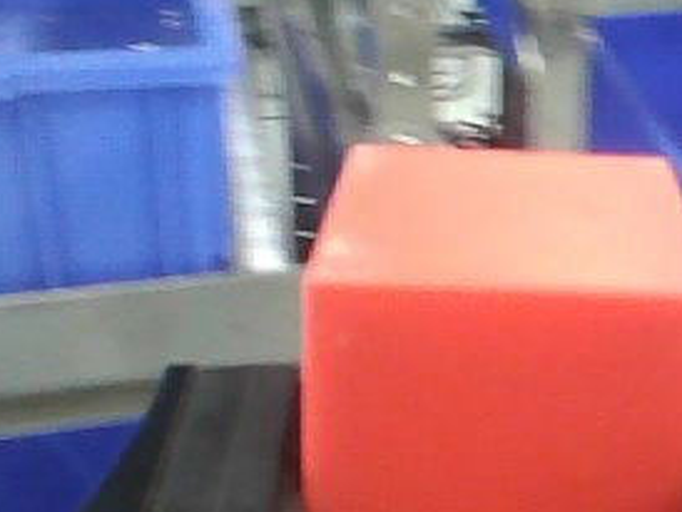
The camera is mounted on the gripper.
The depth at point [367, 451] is 10.5 cm.
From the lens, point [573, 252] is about 10.2 cm away.
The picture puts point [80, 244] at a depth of 78.3 cm.
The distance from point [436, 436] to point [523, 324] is 1.3 cm.
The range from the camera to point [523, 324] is 9.8 cm.
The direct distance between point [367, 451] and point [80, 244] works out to 69.7 cm.
